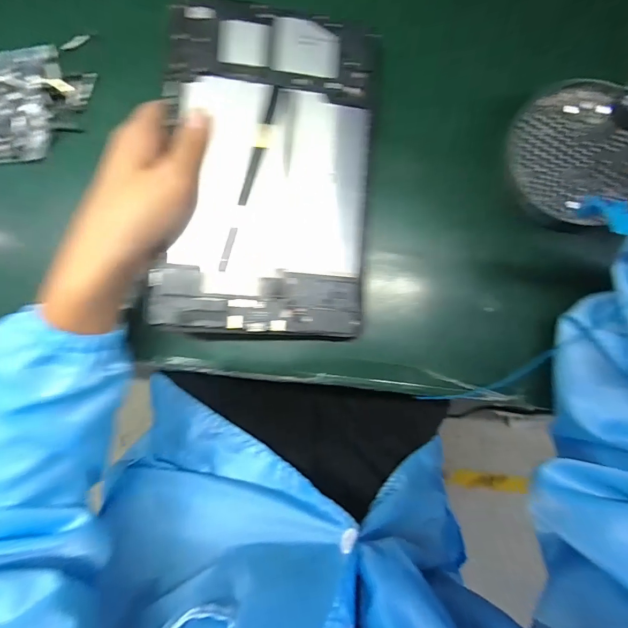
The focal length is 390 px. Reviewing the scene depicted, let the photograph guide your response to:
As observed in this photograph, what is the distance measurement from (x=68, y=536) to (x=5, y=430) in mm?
93

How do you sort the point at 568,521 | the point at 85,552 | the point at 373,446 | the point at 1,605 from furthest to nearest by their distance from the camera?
the point at 373,446 → the point at 85,552 → the point at 568,521 → the point at 1,605

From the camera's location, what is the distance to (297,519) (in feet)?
1.19

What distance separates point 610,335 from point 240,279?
24.7 cm

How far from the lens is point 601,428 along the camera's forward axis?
0.25m

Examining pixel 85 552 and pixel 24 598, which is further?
pixel 85 552

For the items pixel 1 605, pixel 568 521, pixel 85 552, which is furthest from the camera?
pixel 85 552

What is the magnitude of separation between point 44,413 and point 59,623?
116mm

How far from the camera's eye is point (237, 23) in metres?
0.28

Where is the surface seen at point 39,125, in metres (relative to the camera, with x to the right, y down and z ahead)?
(-0.226, -0.156, 0.319)

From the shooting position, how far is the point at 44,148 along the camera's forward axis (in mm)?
325

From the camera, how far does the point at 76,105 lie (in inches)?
12.99

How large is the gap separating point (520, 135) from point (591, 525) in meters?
0.28

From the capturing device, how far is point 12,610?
22.8 centimetres

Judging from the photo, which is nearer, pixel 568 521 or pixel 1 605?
pixel 1 605

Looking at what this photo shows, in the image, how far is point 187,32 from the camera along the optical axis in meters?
0.28

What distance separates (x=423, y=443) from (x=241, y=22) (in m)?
0.47

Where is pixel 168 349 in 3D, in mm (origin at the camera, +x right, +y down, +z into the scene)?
(-118, 28, 315)

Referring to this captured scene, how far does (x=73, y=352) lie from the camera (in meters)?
0.25

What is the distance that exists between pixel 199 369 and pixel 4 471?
137mm

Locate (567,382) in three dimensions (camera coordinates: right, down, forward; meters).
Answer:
(0.178, 0.048, 0.269)

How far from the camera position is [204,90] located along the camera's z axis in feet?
0.92

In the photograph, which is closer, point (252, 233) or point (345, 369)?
point (252, 233)
